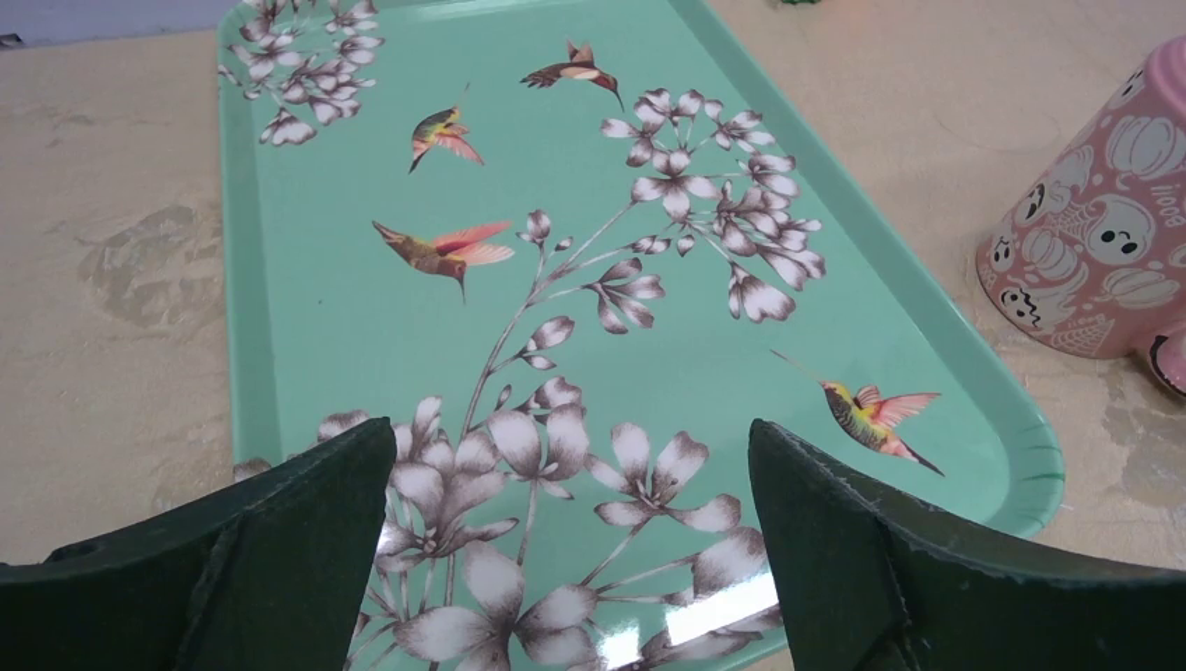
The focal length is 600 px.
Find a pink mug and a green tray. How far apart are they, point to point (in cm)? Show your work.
Pink mug: at (1080, 257), depth ≈ 25.6 cm
Green tray: at (595, 364), depth ≈ 26.3 cm
Gap in the image plane ≈ 21.4 cm
Depth gap = 26.3 − 25.6 = 0.7 cm
Straight-line distance = √(gap in the image plane² + depth gap²) = √(21.4² + 0.7²) = 21.4 cm
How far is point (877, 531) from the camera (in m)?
0.08
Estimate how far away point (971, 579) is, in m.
0.06
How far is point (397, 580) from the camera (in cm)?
20.9
